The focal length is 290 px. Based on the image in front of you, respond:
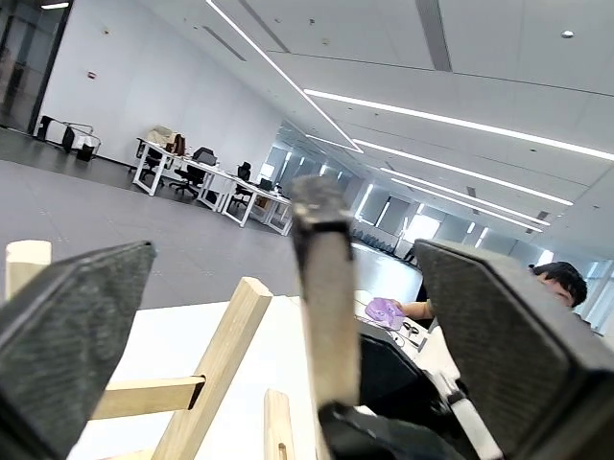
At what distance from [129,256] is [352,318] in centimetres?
6.7

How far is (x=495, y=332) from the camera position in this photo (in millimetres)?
60

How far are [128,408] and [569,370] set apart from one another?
23.2cm

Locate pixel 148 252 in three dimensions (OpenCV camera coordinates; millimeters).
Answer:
(-48, 3, 89)

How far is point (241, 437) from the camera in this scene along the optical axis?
0.37 m

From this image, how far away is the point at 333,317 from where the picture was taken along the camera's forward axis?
89mm

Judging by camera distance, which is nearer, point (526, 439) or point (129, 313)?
point (526, 439)

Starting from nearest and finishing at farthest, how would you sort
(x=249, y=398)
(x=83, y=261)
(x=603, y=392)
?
(x=603, y=392) < (x=83, y=261) < (x=249, y=398)

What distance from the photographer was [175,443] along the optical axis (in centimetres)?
22.7

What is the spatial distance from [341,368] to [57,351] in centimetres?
7.5

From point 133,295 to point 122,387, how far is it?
0.15 meters

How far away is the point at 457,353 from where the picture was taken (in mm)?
73

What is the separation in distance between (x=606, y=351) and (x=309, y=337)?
2.66 inches

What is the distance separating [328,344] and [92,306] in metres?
0.06

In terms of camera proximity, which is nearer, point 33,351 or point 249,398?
point 33,351

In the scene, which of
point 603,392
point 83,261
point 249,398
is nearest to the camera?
point 603,392

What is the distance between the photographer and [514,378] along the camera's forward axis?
0.178 feet

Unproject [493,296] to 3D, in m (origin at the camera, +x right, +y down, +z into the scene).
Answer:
(0.039, 0.011, 0.060)

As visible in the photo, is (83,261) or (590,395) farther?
(83,261)

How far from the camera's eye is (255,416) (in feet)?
1.36

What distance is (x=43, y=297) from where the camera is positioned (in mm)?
56

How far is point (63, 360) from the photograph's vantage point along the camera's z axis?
0.198 feet

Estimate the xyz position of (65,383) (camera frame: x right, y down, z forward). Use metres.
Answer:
(-0.050, 0.030, 0.061)
